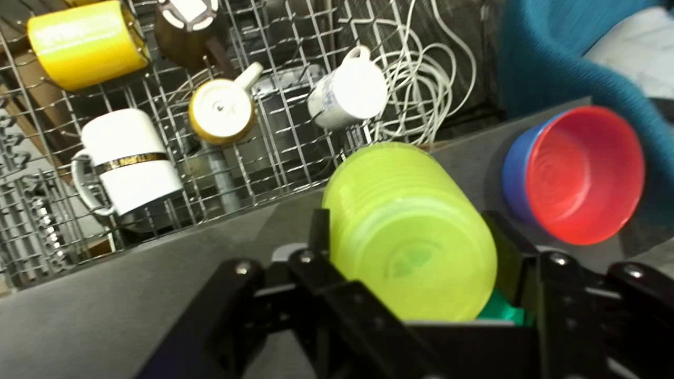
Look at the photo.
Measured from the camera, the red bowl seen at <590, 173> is 38 cm away.
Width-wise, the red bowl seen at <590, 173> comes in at 12 cm.
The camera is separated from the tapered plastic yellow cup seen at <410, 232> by 14 cm.
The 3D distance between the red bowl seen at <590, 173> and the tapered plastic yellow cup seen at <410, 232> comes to 34 cm.
